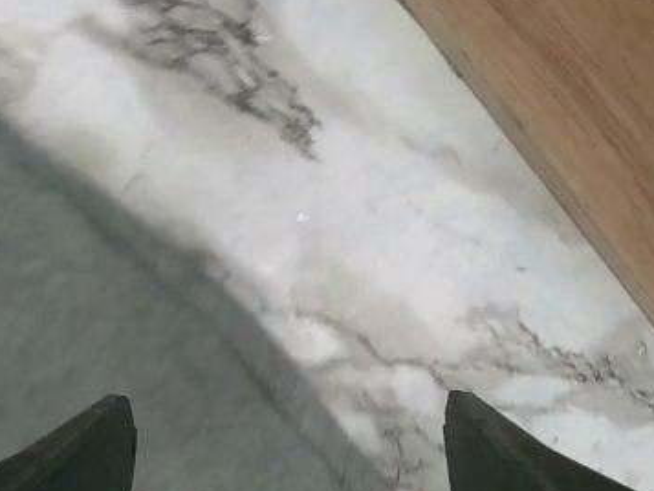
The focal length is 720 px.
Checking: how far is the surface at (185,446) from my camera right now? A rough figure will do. 21 cm.
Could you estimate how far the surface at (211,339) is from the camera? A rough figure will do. 21 cm.
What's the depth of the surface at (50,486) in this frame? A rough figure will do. 10 cm.
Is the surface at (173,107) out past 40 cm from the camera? No.
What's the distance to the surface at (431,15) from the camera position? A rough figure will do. 22 cm.
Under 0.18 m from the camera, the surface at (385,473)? No.
